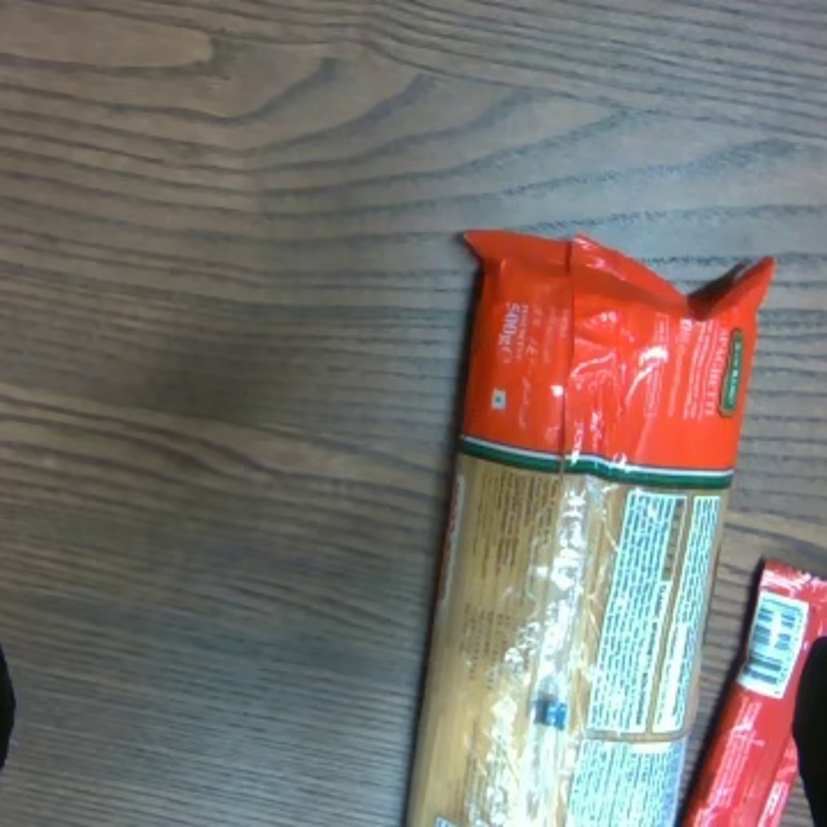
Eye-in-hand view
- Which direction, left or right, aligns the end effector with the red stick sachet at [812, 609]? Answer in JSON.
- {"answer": "right"}
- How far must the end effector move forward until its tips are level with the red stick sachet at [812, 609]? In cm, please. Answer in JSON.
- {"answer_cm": 11.9}
